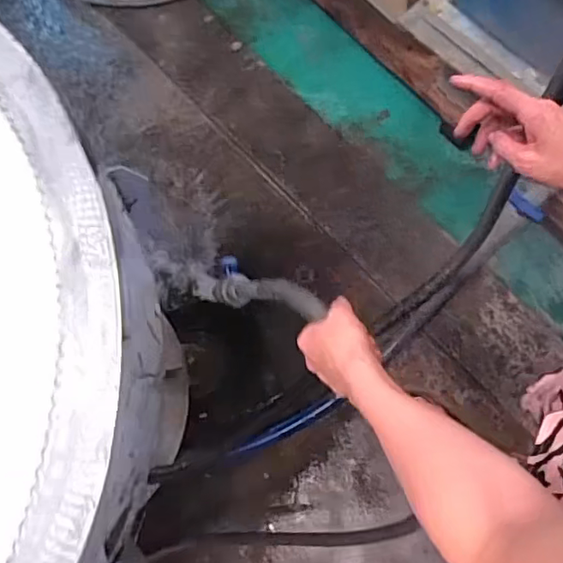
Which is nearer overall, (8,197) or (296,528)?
(8,197)

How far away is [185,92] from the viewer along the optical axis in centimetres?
150.6

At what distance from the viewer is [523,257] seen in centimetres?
142.6

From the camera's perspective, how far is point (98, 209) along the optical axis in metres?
0.535

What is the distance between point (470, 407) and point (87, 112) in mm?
1250

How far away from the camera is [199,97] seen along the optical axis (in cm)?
148.8

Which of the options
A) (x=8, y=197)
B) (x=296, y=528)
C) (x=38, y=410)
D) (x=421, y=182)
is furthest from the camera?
(x=421, y=182)

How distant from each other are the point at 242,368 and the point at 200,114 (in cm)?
66.8

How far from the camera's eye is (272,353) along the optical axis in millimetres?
1340

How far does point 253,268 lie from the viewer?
1.365 meters

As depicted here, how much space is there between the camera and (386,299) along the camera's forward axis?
1284mm

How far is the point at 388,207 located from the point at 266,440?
639mm

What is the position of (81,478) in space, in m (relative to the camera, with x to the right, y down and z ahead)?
(-0.155, 0.159, 0.476)

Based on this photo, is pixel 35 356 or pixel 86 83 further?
pixel 86 83

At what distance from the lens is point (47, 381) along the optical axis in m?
0.508

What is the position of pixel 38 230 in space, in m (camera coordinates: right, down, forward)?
(-0.211, -0.045, 0.536)

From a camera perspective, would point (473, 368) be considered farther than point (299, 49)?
No

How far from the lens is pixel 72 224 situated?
0.534m

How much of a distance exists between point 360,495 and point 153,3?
4.504 ft

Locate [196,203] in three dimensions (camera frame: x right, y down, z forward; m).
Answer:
(-0.198, -0.196, 1.444)

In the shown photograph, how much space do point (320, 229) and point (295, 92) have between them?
45.2 centimetres

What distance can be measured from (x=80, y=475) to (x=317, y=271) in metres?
0.916

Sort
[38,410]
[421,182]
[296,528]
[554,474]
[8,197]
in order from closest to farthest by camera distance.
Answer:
[554,474] → [38,410] → [8,197] → [296,528] → [421,182]
